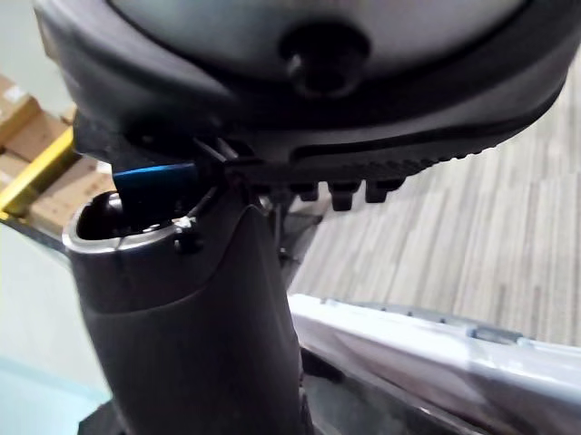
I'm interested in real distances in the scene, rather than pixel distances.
[INFO] point-to-point distance the point at <395, 376>–the point at <162, 394>: 0.12 meters
[INFO] point-to-point distance the point at <346, 131>–the point at <256, 359>: 0.06 meters
[INFO] point-to-point distance the point at <488, 420>–the point at <94, 103>: 0.16 meters
[INFO] closest to lens, the point at <488, 420> or the point at <346, 131>: The point at <346, 131>
[INFO] viewer distance to the point at <162, 394>: 0.06 meters
[INFO] depth of the point at <256, 359>: 0.07 meters
